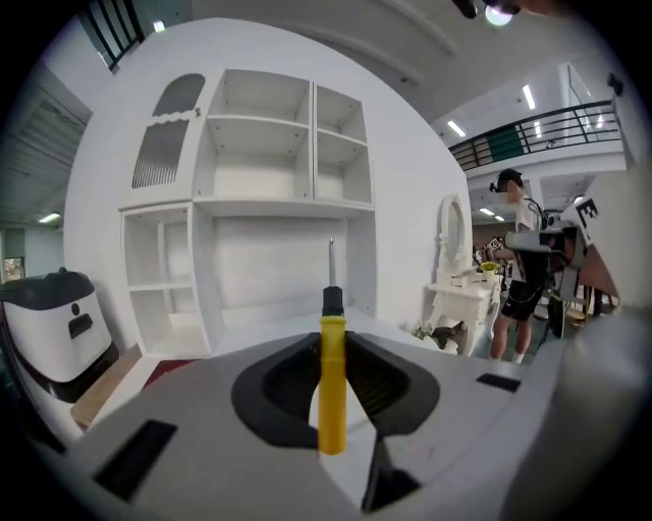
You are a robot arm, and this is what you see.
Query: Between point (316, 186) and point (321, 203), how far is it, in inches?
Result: 2.5 in
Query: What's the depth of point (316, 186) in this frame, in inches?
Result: 21.1 in
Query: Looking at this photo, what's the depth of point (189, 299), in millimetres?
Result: 592 mm
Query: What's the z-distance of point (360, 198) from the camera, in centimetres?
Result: 72.1 cm
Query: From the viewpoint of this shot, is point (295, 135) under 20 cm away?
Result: no
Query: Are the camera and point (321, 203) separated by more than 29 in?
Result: no
